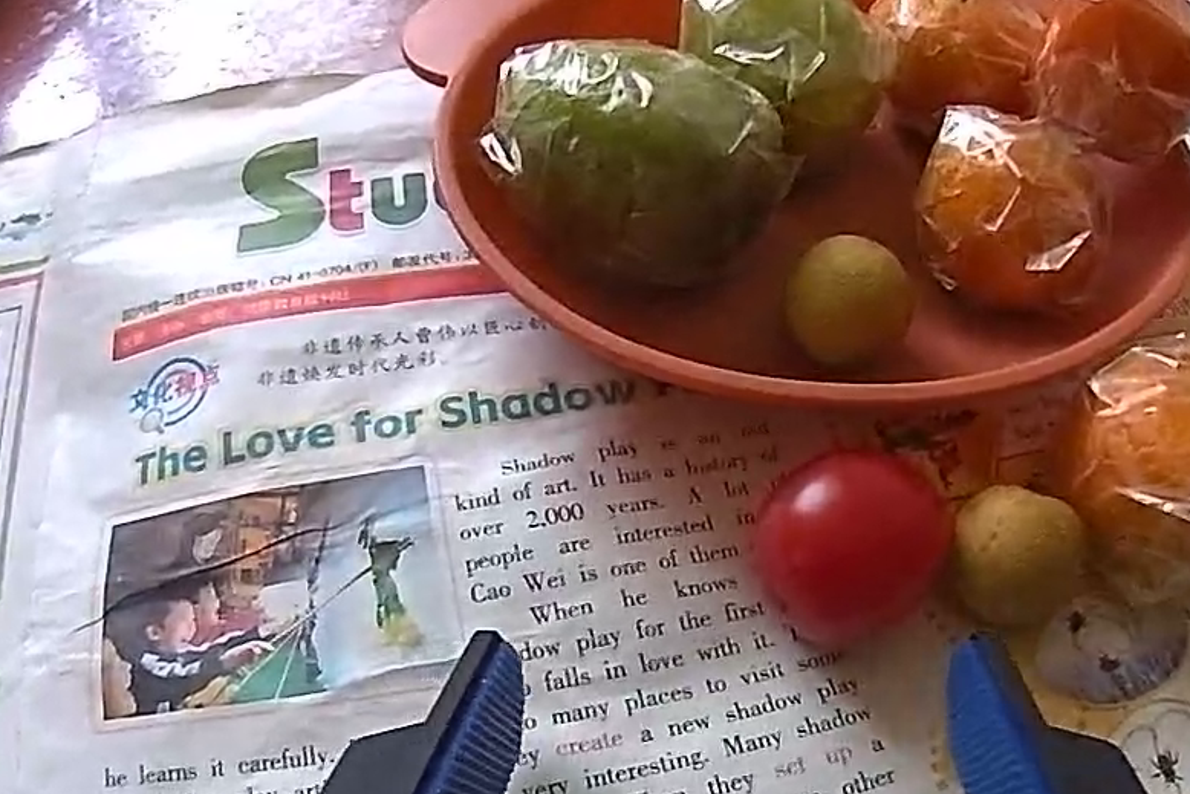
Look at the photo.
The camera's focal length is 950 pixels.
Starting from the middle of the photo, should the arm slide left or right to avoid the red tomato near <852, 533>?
left
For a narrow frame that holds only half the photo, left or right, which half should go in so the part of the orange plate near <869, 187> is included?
right
